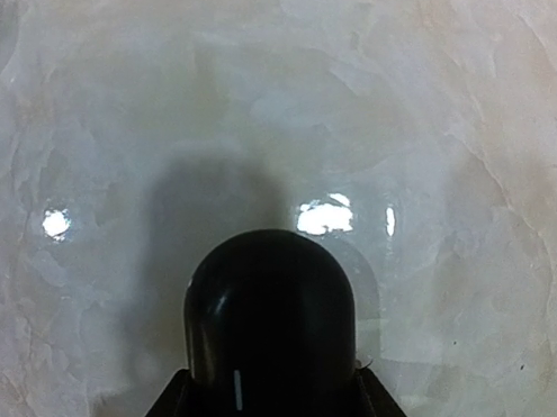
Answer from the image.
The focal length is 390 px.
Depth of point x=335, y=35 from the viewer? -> About 10.4 centimetres
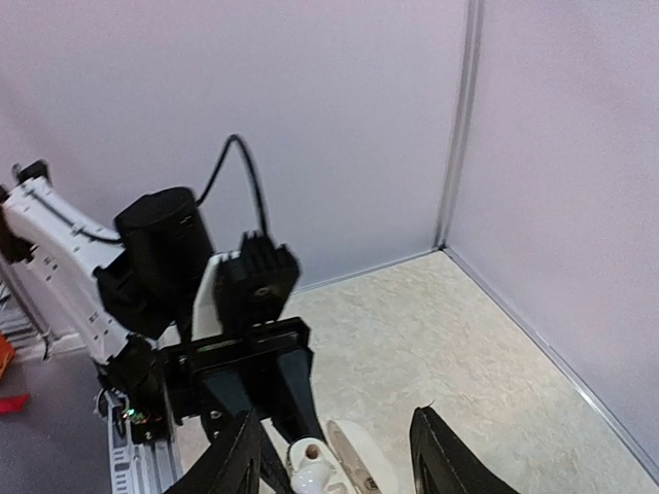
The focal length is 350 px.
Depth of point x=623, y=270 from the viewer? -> About 45.0 centimetres
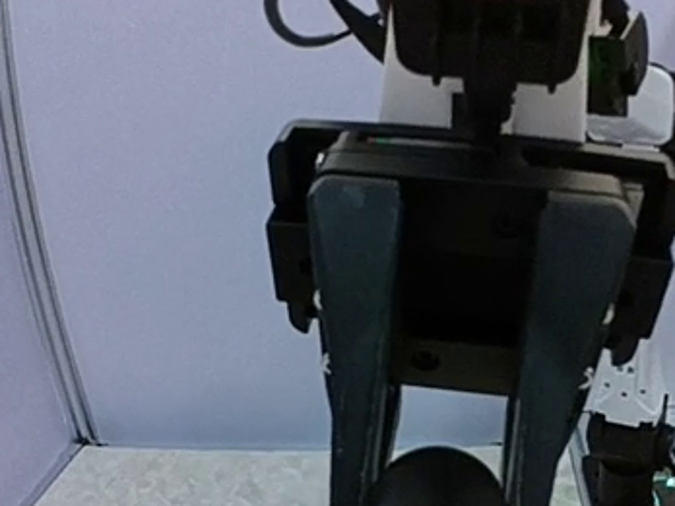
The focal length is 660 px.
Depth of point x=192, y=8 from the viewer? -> About 78.4 centimetres
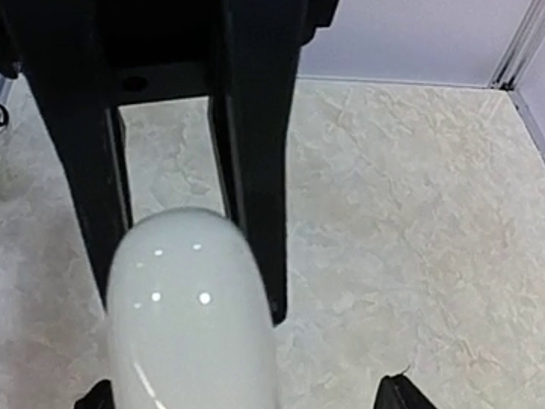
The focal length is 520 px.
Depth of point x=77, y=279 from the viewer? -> About 45.0 centimetres
